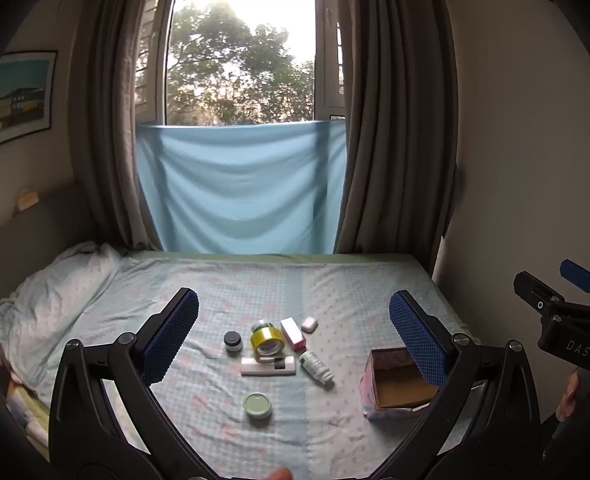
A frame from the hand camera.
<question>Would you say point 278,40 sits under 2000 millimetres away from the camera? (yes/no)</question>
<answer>Yes</answer>
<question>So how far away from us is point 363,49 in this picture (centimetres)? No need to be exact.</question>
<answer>74 centimetres</answer>
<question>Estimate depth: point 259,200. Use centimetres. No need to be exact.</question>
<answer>123 centimetres</answer>
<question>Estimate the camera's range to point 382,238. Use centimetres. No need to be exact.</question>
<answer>112 centimetres</answer>
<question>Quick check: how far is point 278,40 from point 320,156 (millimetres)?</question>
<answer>710 millimetres</answer>
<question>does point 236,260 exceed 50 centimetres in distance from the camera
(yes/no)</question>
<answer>Yes</answer>
